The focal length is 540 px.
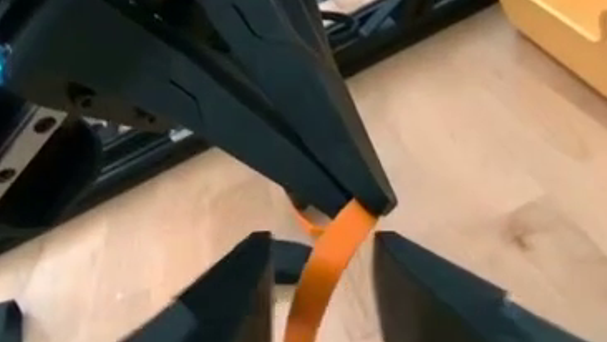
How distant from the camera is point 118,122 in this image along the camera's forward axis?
13.2 centimetres

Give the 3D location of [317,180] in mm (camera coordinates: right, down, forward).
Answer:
(3, 2, 107)

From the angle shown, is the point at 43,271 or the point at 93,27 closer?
the point at 93,27

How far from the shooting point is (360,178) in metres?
0.105

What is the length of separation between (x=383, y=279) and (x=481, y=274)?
165 millimetres

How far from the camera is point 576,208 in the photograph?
0.260 m

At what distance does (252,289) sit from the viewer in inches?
3.06

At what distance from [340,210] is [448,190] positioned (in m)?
0.211

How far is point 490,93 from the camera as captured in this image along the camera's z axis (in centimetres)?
35.1

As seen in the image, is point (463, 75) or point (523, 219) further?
point (463, 75)

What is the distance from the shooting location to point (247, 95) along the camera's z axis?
4.45 inches

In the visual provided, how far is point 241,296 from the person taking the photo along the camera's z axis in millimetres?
75

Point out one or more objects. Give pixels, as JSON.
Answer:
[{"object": "orange band", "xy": [315, 286]}]

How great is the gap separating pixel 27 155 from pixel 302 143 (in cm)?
8.3

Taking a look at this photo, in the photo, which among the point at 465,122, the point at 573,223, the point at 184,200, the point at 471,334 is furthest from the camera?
the point at 184,200

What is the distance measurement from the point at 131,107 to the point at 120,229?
0.315 metres

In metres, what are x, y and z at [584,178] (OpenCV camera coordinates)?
(0.139, 0.004, 0.271)

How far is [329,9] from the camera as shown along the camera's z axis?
0.538 metres
